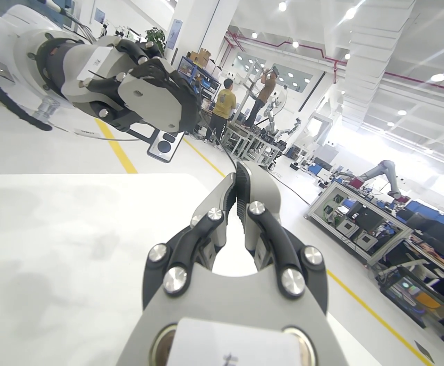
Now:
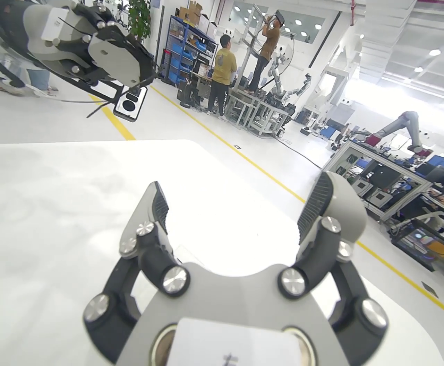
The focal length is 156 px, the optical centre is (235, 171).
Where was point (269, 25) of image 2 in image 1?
[266, 76]
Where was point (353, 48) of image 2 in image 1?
[336, 100]
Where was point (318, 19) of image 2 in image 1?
[307, 74]
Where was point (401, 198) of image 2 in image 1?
[385, 242]
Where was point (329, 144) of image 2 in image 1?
[316, 180]
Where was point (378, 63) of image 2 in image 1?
[357, 115]
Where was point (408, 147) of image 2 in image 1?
[388, 193]
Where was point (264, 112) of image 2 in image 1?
[257, 145]
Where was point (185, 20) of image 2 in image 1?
[194, 62]
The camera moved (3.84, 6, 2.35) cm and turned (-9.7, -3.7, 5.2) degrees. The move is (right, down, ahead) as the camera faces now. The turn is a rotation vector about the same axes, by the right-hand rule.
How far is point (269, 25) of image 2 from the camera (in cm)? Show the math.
Match in image 1: (266, 76)
Lens distortion: small
Without the rotation = (266, 76) rotated by (9.7, 3.7, -5.2) degrees = (270, 30)
Disparity in y = 30 − 25 = 5 px, too small to triangulate
Depth by eye ≈ 341.5 cm
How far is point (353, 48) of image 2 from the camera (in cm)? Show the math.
Match in image 1: (336, 100)
Lens distortion: small
Without the rotation = (336, 100) rotated by (9.7, 3.7, -5.2) degrees = (354, 49)
Disparity in x = 354 − 353 = 1 px, too small to triangulate
Depth by eye ≈ 506.7 cm
